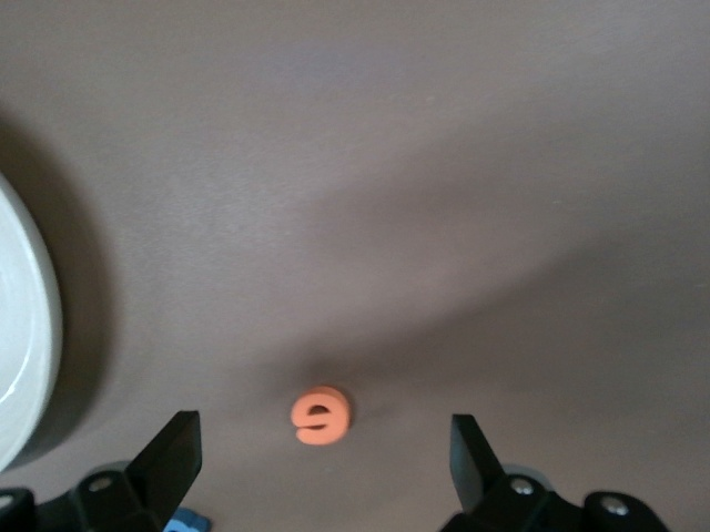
Question: Give an estimate of the distance between point (53,232) and point (396,344). Measure in cm. Reply in plain English.
Answer: roughly 16.6cm

Question: Depth estimate for point (311,347), please. Measure in cm. Reply in plain English.
Answer: 19.5cm or so.

Question: Give me the range from the camera to point (396,344). Measure in cm. Reply in plain English.
Answer: That's 19.2cm.

Question: how far point (13,215) from point (569,24)
Measure in cm. Reply in plain English.
Answer: roughly 23.5cm

Question: In this picture, how far from the camera is point (569,24) in cm? Reply in plain English.
Answer: It's roughly 16.5cm from the lens.

Question: Find the distance between point (53,232) and the camera. Measure in cm. Reply in plain English.
Answer: Around 19.6cm.

Question: Depth to point (13,215), please. Measure in cm. Reply in plain English.
Answer: That's 17.4cm.

Question: distance point (311,347) and point (442,155)
Measure in cm. Reply in plain English.
Answer: Just about 10.1cm.

